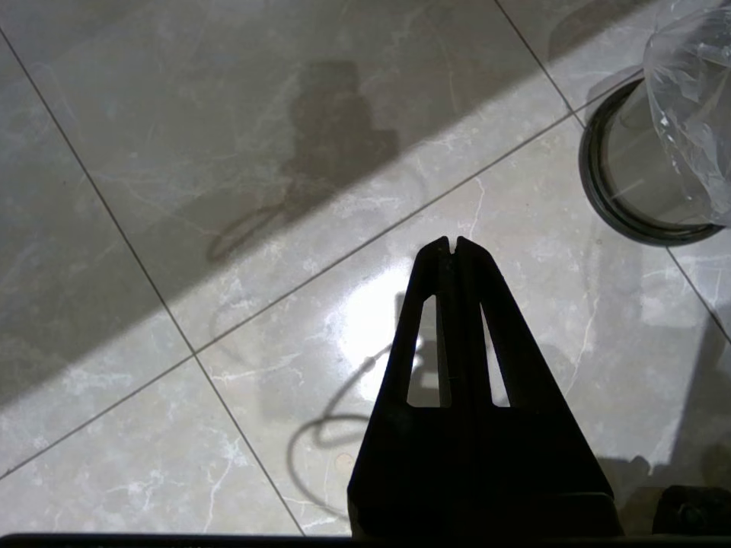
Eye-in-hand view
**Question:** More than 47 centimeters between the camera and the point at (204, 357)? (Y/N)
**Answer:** Y.

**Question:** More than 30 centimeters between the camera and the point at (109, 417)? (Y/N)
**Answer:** Y.

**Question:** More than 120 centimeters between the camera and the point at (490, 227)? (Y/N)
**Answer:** N.

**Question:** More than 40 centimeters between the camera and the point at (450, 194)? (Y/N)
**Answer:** Y.

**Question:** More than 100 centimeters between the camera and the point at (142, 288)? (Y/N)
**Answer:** N.

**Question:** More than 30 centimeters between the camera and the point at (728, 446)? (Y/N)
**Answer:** Y.

